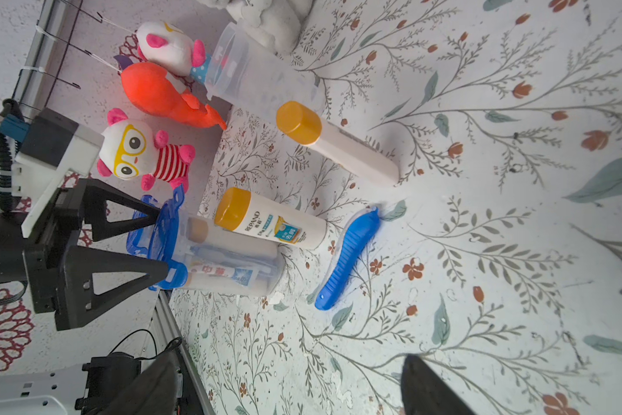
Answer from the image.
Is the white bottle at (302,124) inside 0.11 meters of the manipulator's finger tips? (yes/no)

no

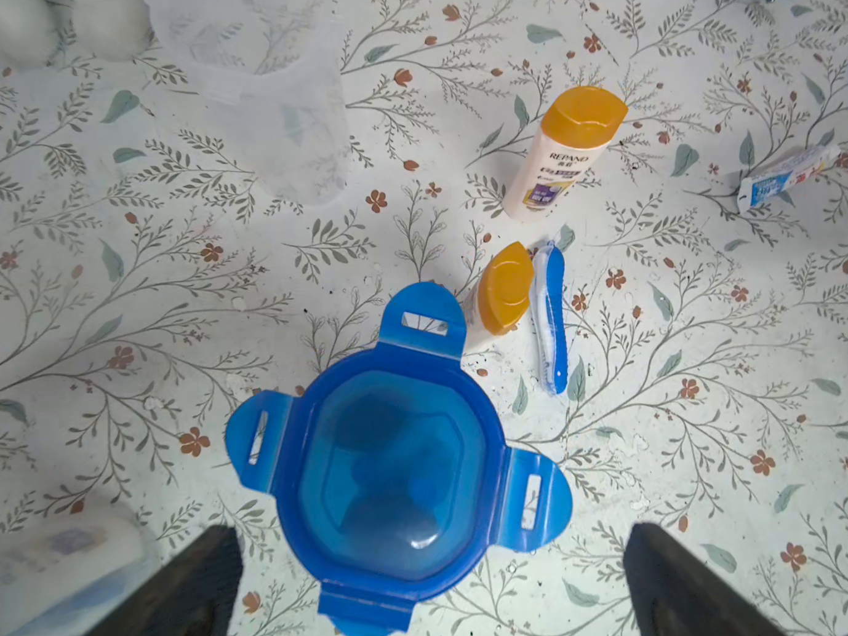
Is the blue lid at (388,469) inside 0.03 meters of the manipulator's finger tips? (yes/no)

no

